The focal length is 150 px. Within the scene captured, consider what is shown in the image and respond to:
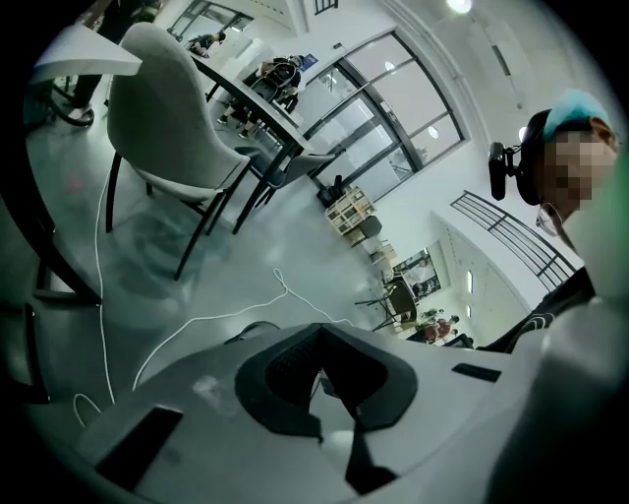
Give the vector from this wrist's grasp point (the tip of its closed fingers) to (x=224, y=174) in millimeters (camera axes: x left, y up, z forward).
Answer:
(244, 246, 207)

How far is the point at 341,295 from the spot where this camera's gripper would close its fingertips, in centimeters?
167.1

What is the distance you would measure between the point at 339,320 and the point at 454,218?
13.179 ft

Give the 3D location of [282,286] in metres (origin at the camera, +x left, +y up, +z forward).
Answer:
(0.259, -0.263, 1.058)

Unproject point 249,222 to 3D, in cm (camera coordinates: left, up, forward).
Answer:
(55.9, 22.8, 113.7)

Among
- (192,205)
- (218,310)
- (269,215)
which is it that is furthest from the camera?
(269,215)

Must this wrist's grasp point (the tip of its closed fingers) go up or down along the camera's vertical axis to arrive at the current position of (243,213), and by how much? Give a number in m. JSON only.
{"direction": "up", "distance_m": 0.295}

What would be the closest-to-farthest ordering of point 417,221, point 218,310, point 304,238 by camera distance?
point 218,310 → point 304,238 → point 417,221

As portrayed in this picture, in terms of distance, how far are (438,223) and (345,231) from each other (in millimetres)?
3349

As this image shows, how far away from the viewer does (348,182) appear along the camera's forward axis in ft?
12.270

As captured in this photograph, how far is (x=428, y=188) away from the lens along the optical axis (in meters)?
3.362

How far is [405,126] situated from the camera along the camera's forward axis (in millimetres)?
2758

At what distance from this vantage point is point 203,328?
52.4 centimetres

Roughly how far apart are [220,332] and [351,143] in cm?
420.4

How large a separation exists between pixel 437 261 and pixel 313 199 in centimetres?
551.8

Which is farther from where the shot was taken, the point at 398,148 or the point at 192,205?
the point at 398,148

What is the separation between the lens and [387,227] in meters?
4.131

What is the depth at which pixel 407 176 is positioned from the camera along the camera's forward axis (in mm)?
3529

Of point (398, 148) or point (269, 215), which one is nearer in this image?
point (269, 215)

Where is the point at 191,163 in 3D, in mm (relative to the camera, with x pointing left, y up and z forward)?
(258, 177, 223)

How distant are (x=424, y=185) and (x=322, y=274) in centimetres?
386.2

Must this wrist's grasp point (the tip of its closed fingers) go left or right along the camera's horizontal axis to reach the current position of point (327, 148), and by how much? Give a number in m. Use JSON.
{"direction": "right", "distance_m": 0.235}

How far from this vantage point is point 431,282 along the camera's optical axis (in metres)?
5.539

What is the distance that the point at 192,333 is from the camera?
472 mm

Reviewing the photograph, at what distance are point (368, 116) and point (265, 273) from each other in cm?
409.9

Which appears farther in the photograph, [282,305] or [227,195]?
[282,305]

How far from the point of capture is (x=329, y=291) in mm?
1530
